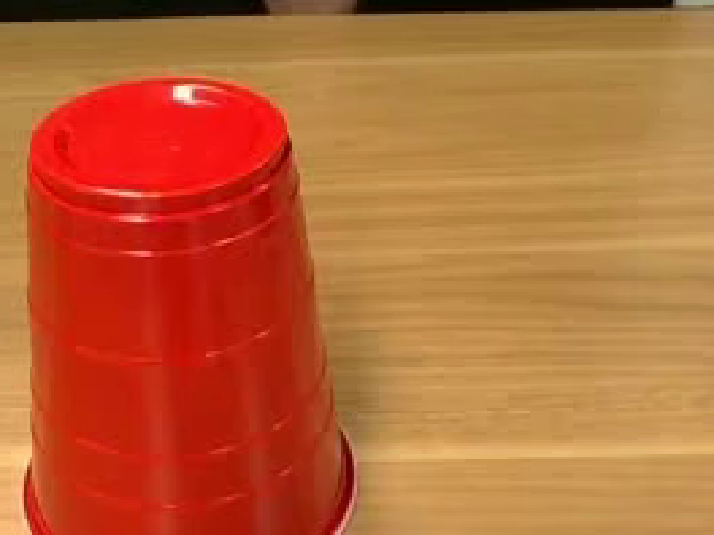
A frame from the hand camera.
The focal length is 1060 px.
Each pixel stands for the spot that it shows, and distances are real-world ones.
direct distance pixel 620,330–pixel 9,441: 205 millimetres
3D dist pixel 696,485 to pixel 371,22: 359 millimetres
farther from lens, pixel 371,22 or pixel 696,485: pixel 371,22
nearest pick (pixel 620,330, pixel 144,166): pixel 144,166
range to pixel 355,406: 337 millimetres
